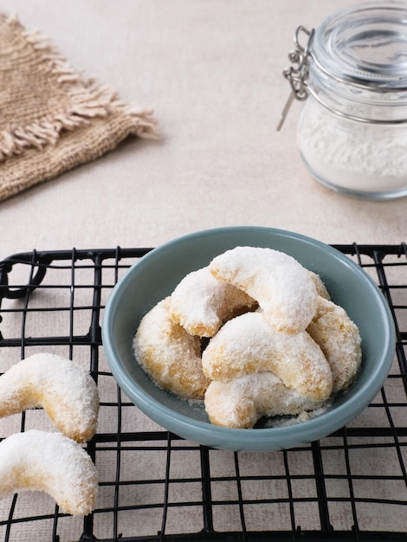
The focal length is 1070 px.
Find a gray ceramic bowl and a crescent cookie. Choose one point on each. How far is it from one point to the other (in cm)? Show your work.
Gray ceramic bowl: at (198, 255), depth ~ 55.4 cm
Crescent cookie: at (268, 356), depth ~ 48.0 cm
Difference across the image ~ 5.6 cm
Depth difference = 55.4 - 48.0 = 7.4 cm
Straight-line distance = sqrt(difference across the image**2 + depth difference**2) = sqrt(5.6**2 + 7.4**2) = 9.3 cm
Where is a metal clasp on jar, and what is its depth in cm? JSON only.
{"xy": [297, 71], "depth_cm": 67.3}
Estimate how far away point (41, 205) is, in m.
0.711
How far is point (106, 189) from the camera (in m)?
0.727
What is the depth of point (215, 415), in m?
0.472
